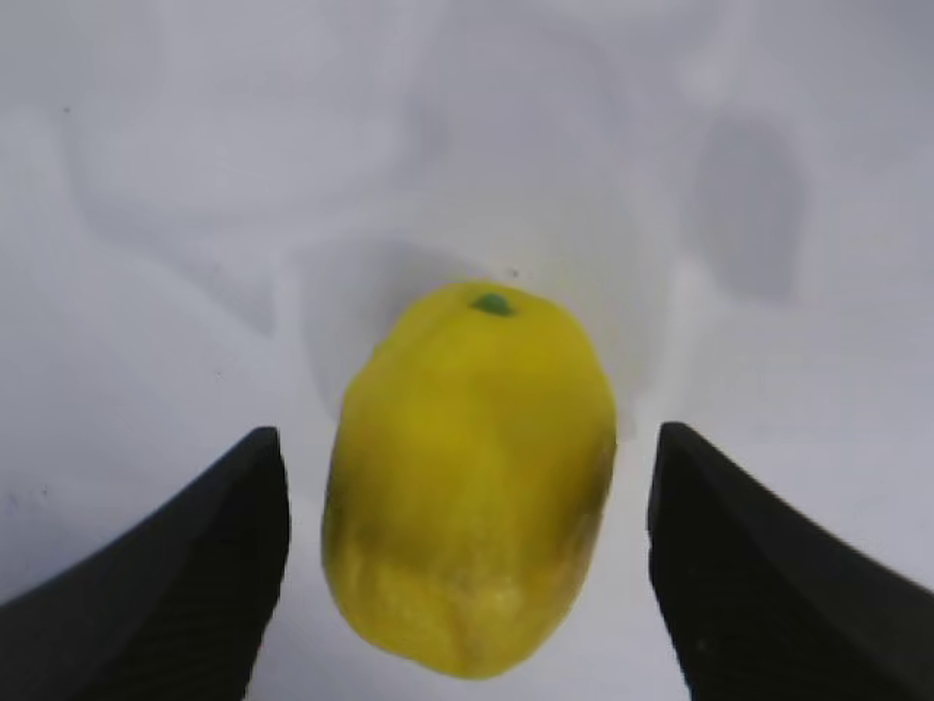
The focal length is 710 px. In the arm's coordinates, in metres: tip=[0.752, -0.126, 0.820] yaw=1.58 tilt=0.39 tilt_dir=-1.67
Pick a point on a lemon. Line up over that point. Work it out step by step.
Lemon: at (467, 498)
Spot straight below the gripper: (463, 474)
Gap right in the image: about 0.006 m
Gap up in the image: about 0.007 m, ignoring height (the point only appears below the landing spot because of the viewpoint)
Image right, in the arm's axes = (cos(yaw), sin(yaw)) = (cos(1.58), sin(1.58)) = (-0.009, 1.000)
Image up, in the arm's axes = (-sin(yaw), cos(yaw)) = (-1.000, -0.009)
Move = gap right * image right + gap up * image up = 0.006 * (-0.009, 1.000) + 0.007 * (-1.000, -0.009) = (-0.007, 0.006) m
New position = tip + move = (0.752, -0.126) + (-0.007, 0.006) = (0.745, -0.120) m
Length of the move = sqrt((-0.007)^2 + 0.006^2) = 0.009 m
Lined up to begin with (within 0.02 m)? 0.009 < 0.02, so yes
